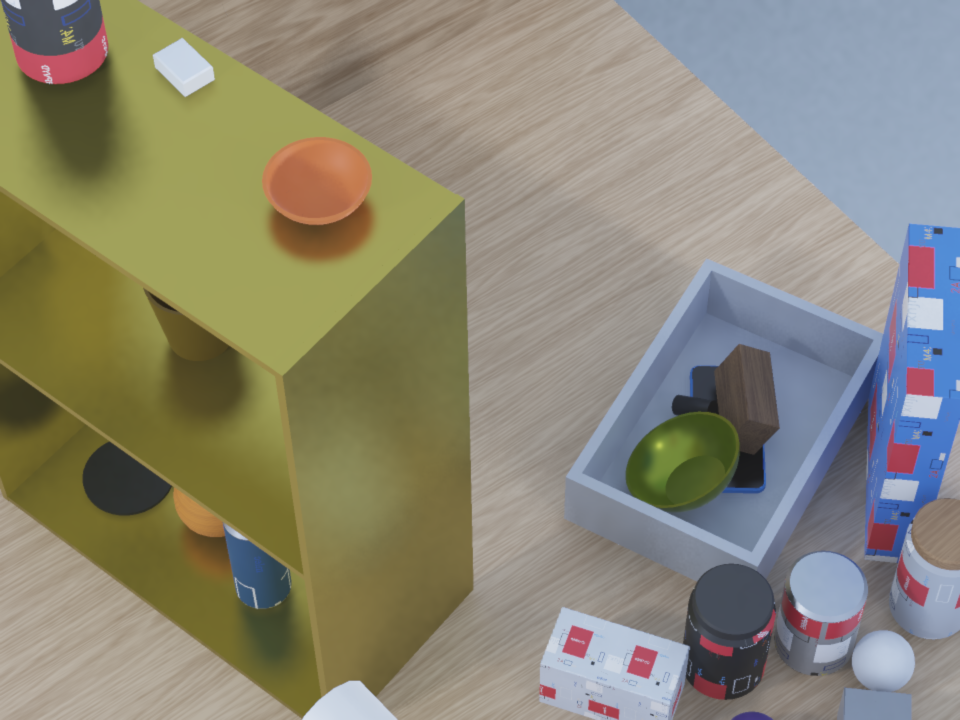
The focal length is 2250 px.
3D distance between the block at x=183, y=67 and the box at x=611, y=670 ... 0.67 m
3D distance between the jar at x=729, y=631 and the bowl at x=684, y=462 ... 0.28 m
3D distance between pixel x=576, y=466 and pixel x=786, y=611 ... 0.25 m
3D distance between pixel x=527, y=212 and pixel x=138, y=321 ... 0.58 m
3D distance between pixel x=683, y=356 and pixel x=39, y=417 ... 0.65 m
